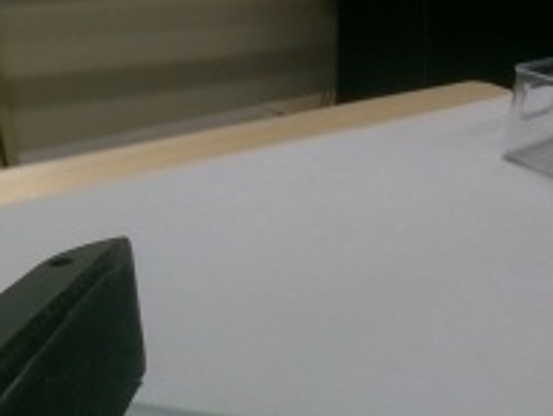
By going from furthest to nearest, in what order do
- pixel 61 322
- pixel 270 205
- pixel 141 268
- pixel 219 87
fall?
pixel 219 87 > pixel 270 205 > pixel 141 268 > pixel 61 322

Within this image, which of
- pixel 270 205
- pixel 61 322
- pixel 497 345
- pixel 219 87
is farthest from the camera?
pixel 219 87

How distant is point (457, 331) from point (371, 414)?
0.228ft

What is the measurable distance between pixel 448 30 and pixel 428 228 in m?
1.162

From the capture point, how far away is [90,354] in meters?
0.082

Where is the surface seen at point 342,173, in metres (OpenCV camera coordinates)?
(0.048, -0.024, 0.440)

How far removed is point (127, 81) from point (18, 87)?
0.254 metres

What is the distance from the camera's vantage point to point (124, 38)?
1.571m

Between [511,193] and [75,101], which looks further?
[75,101]

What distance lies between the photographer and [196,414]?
0.241 metres

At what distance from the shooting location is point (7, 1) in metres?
1.397

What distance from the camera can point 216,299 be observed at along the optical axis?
1.006 feet

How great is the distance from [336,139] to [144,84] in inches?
49.03

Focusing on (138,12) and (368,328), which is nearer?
(368,328)

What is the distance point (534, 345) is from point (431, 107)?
41.6 cm

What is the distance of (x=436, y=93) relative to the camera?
70.3cm

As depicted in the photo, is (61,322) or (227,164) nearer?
(61,322)

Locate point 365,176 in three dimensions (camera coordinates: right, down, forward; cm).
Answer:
(6.3, -2.2, 43.5)

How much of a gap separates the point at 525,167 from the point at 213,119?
1426mm

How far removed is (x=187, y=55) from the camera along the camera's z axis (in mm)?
1690

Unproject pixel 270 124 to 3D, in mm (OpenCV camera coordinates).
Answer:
(-3, -77, 588)

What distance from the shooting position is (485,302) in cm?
30.7

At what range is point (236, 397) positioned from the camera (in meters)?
0.250
